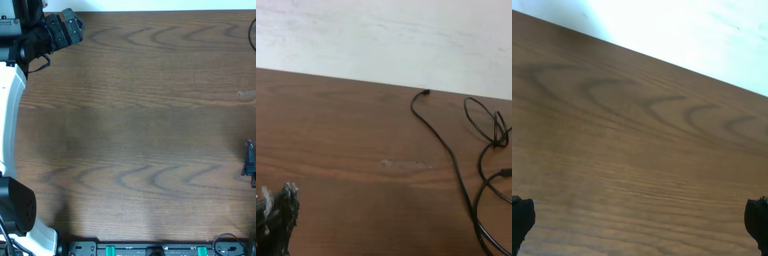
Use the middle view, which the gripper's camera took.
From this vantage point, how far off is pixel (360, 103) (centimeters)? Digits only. 51.1
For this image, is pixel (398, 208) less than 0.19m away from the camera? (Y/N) N
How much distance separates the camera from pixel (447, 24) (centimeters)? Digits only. 52.6
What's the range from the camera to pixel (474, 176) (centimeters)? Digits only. 34.8
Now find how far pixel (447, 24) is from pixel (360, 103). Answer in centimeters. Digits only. 27.4
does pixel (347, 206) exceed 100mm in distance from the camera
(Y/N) Y
